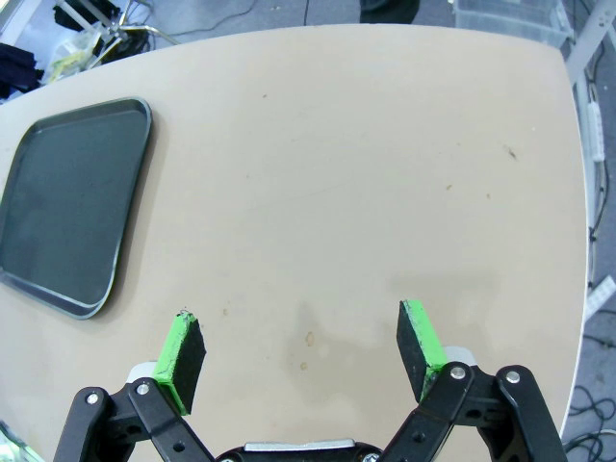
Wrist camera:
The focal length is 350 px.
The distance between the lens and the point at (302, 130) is 30.2cm.
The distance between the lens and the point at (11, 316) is 37.3cm.
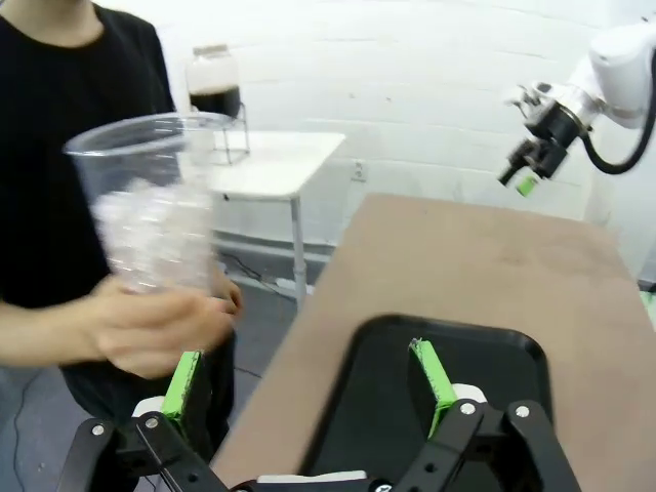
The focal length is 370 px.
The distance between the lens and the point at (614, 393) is 35.6cm.
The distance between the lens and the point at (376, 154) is 176.3cm.
